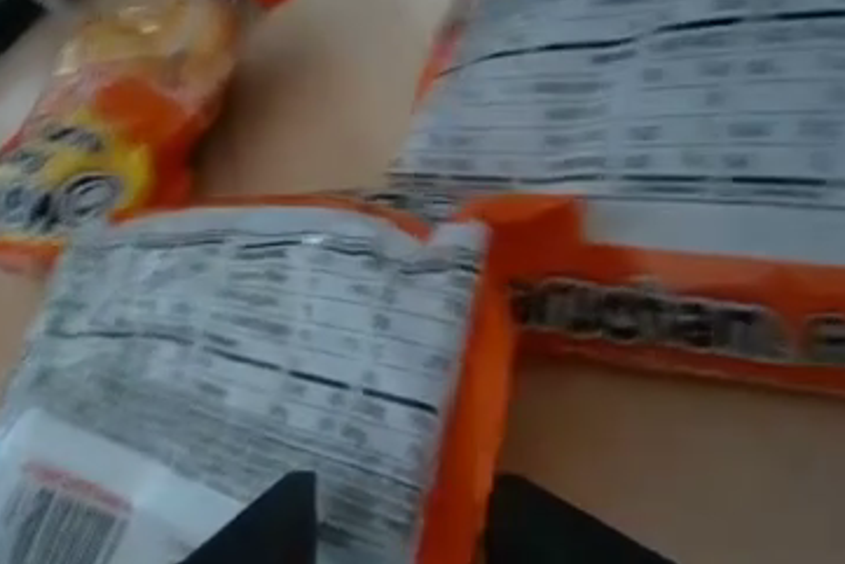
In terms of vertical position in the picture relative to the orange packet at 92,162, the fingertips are further down.
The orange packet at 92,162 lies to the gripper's left.
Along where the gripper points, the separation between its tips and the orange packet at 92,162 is 5.0 in.
